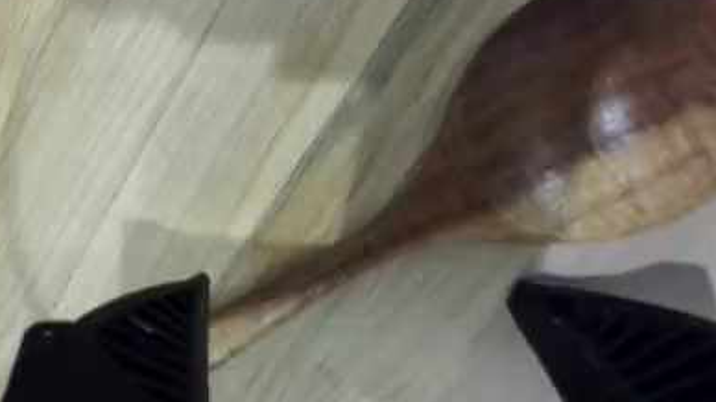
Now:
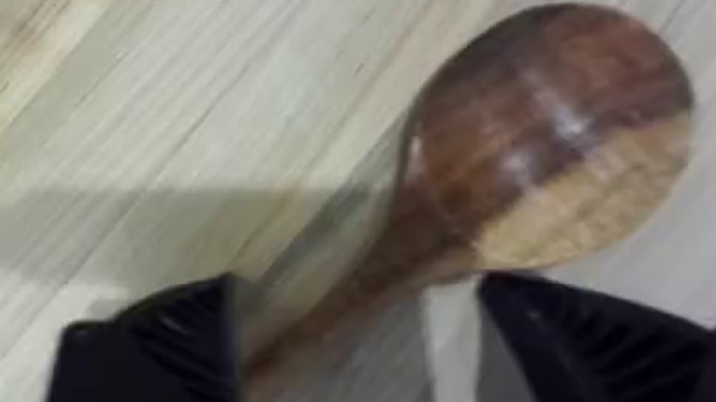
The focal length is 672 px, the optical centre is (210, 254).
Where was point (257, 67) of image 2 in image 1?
out of view
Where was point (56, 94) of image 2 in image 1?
[72, 20]
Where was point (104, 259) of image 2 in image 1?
[143, 173]
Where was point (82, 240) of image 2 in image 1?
[121, 158]
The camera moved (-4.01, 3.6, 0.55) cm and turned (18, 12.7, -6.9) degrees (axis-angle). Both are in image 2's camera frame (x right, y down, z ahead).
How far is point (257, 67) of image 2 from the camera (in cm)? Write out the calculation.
In image 1: out of view, so can't triangulate
Depth ≈ 21.1 cm
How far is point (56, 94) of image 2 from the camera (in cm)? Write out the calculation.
In image 1: (72, 20)
Lens distortion: small
With the camera's turn undone = (72, 20) rotated by (-18, -12.7, 6.9) degrees = (-62, 209)
Disparity in x = -62 - 56 = -118 px
Pixels from centre = -62 - 210 = -272 px
Depth = (focal length * move right - pixels from centre * move ahead) / disparity = (672 * (-4.01) - (-272) * 0.55) / (-118) = (-2694.72 - (-149.6)) / (-118) = -2545.12 / (-118) = 21.6 cm
